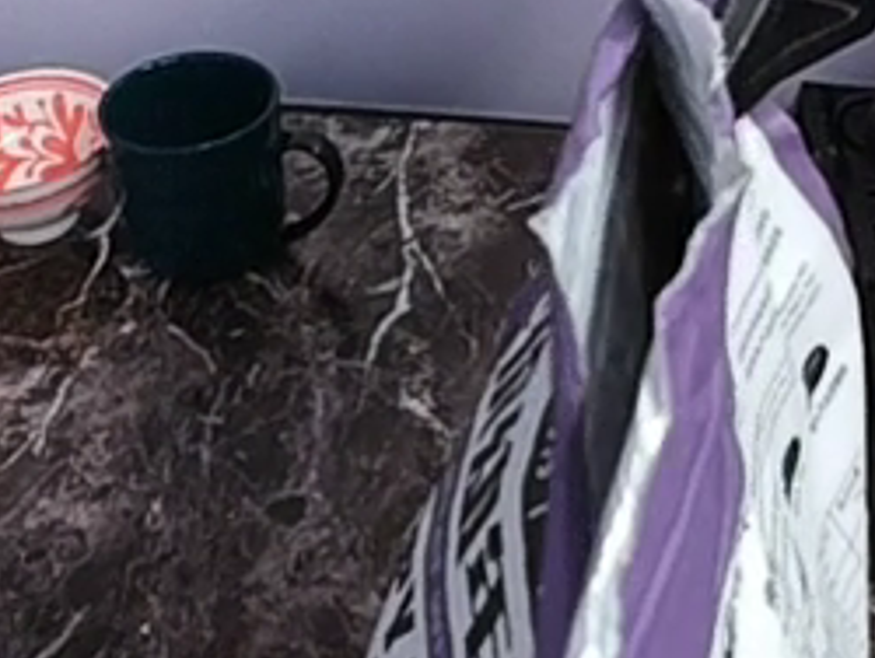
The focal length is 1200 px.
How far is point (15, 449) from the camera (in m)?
0.492
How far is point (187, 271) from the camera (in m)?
0.575
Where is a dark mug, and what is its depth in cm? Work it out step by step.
Location: (239, 222)
Opposite edges: (203, 53), (248, 272)
Span in pixels = sqrt((248 - 203)^2 + (272 - 53)^2) = 224 px
Real span: about 11.3 cm
Distance = focal length * real span / span in pixels = 1200 * 11.3 / 224 = 60.5 cm
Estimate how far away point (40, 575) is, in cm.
44.4
